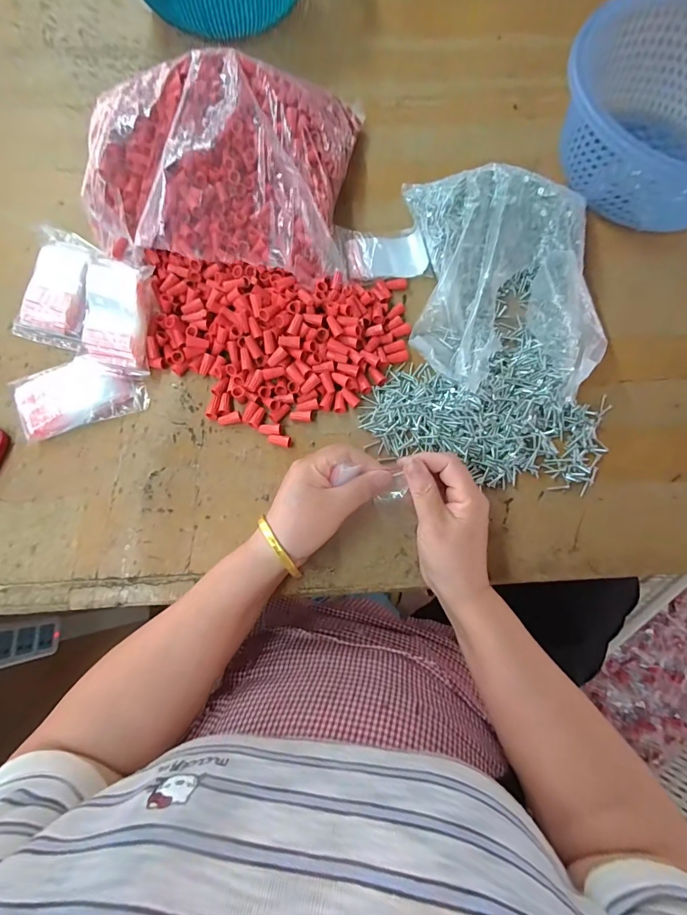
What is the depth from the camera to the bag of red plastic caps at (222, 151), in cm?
44.0
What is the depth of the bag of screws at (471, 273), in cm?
43.5
